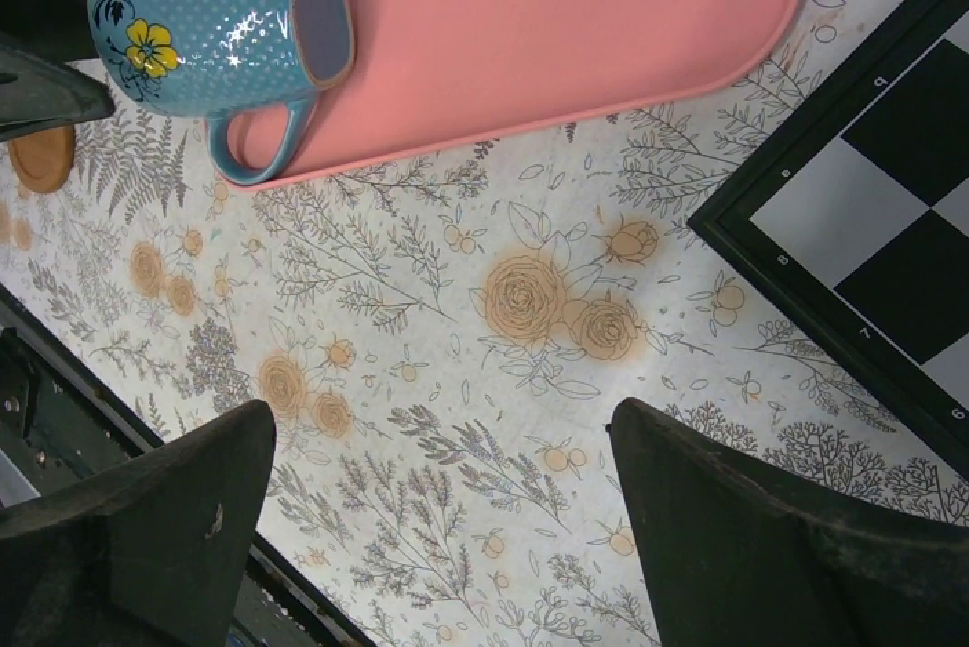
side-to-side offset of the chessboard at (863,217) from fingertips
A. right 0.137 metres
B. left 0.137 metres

A. right 0.137 metres

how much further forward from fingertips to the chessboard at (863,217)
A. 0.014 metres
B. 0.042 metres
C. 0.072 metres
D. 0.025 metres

C. 0.072 metres

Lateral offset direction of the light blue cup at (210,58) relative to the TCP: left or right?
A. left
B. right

A. left

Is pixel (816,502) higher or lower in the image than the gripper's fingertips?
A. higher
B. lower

B. lower

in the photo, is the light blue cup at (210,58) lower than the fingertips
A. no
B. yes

A. no

